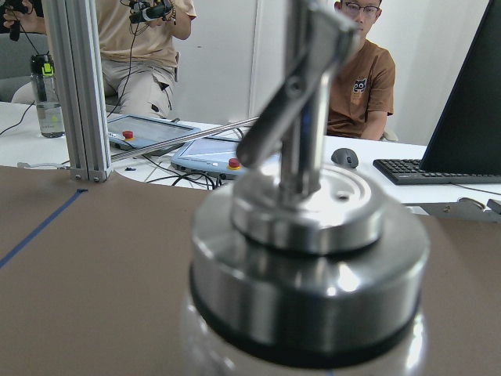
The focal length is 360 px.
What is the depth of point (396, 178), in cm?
97.9
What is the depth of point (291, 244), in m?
0.178
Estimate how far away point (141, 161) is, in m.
0.969
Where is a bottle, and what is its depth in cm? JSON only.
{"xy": [49, 113], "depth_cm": 107.5}
